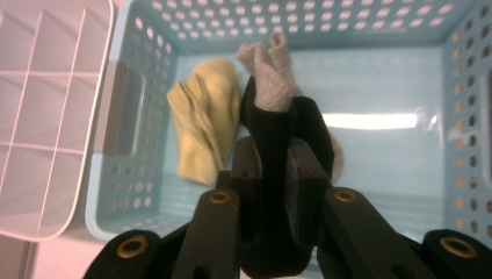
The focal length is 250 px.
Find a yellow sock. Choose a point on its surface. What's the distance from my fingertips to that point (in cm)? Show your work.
Where the fingertips would meet: pixel (265, 154), depth ≈ 11.2 cm
Yellow sock: pixel (205, 123), depth ≈ 22.1 cm
Forward = object depth − fingertip depth = 22.1 − 11.2 = 10.9 cm
Right of the fingertips ≈ -4.3 cm
Down from the fingertips ≈ -2.0 cm
Total distance = √(forward² + right² + down²) = √(10.9² + (-4.3)² + (-2.0)²) = 11.9 cm
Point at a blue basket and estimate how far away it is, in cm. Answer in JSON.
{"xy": [373, 76], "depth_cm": 23.9}
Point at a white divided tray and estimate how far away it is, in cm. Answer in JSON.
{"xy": [42, 111], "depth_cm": 31.5}
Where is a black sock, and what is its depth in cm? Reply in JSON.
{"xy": [276, 144], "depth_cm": 9.3}
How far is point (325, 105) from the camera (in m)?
0.247
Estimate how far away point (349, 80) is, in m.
0.244
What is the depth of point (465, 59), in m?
0.193
